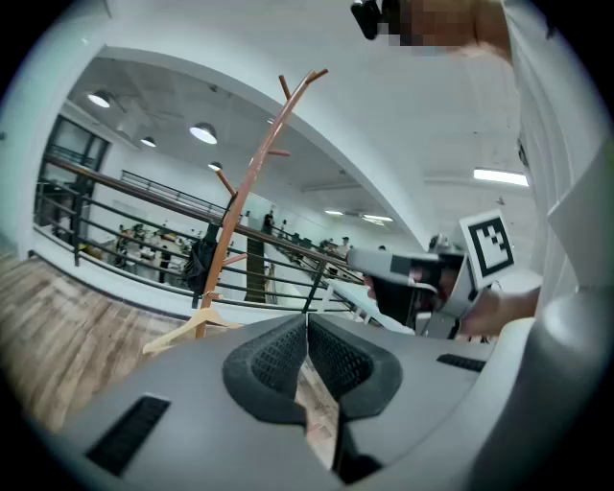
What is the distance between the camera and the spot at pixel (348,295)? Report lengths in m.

roughly 1.382 meters

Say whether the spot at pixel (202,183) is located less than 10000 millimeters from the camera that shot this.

yes

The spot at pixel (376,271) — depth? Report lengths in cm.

roughly 14.9 centimeters

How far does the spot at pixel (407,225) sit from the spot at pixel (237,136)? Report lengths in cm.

roughly 506.6 centimeters

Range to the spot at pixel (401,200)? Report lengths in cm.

roughly 237.7 centimeters

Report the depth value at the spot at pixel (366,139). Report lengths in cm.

roughly 163.0 centimeters

